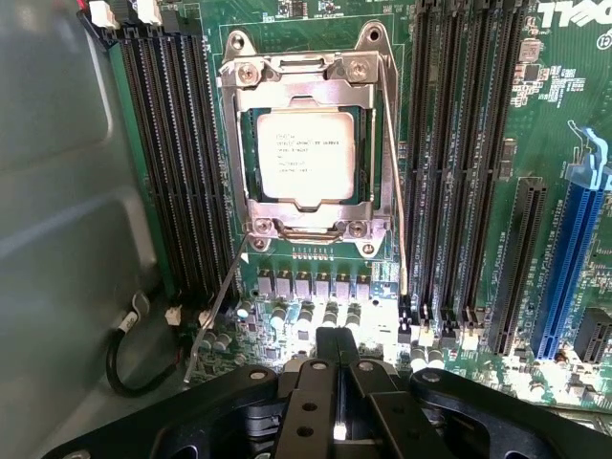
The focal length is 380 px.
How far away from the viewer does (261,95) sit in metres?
0.16

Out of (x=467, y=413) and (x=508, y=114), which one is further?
(x=508, y=114)

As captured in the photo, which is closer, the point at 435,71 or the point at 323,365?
the point at 323,365

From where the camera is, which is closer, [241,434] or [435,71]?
[241,434]

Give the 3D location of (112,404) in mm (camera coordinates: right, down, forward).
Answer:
(-97, 86, 188)

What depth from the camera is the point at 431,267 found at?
182mm

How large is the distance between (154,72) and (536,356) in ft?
0.74

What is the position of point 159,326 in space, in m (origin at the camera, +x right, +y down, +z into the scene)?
(-0.088, 0.056, 0.226)

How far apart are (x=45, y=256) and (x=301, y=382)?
0.12m

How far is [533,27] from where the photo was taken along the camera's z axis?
5.41 inches

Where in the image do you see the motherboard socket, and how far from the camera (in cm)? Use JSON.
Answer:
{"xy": [241, 154], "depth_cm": 17.4}

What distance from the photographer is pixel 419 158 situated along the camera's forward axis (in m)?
0.16

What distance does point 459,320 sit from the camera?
0.19m

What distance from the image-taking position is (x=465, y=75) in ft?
0.48

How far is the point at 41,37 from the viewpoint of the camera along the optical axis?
142 millimetres

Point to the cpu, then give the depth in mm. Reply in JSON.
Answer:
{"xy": [306, 154], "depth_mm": 166}

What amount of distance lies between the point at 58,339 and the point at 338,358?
122 mm

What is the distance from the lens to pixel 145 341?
214 mm

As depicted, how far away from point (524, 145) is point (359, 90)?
0.239ft
